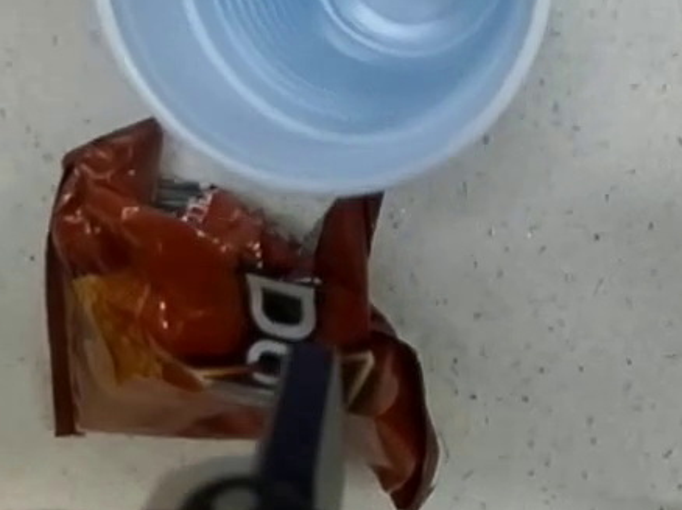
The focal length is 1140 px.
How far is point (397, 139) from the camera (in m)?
0.254
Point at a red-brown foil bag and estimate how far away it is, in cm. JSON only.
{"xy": [192, 289], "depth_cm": 29.9}
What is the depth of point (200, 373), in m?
0.304
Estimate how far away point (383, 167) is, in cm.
24.5
